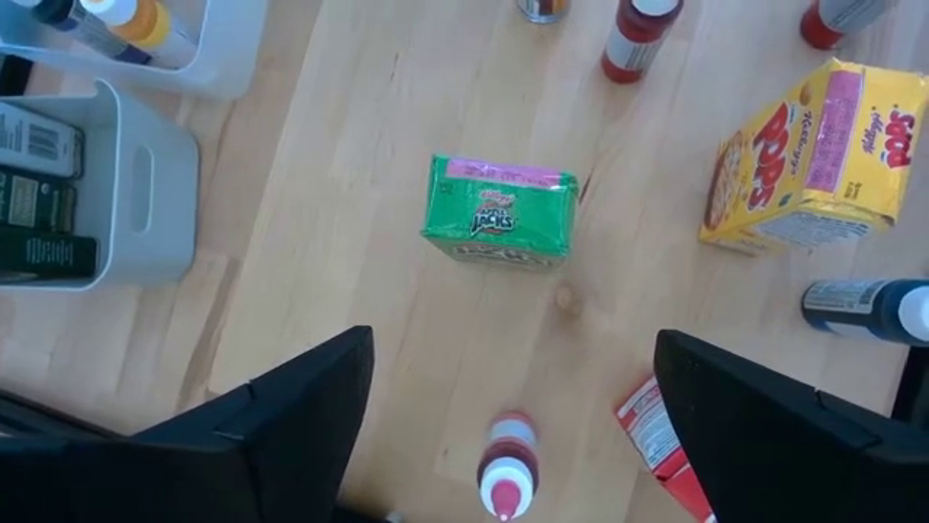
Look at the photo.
What's the straight-line gap from fingertip to the yellow cereal box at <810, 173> (centimeters)? A rough figure will do. -> Measured from the fingertips, the yellow cereal box is 18 centimeters away.
Are my finger tips less than 20 centimeters off from the green carton at <498, 205>? -> Yep
In the wrist view, how should the gripper be shifted to sit in line with the small red-capped bottle at <633, 60> (centimeters)? A rough figure will do. -> Before approaching the small red-capped bottle at <633, 60>, the arm must first move 10 centimeters right and 8 centimeters up.
The blue-capped bottle at <873, 310> sideways from the fingers: how far (centimeters)? A rough figure will do. -> Centering the tool tip on the blue-capped bottle at <873, 310> calls for a sideways translation of 21 centimeters right.
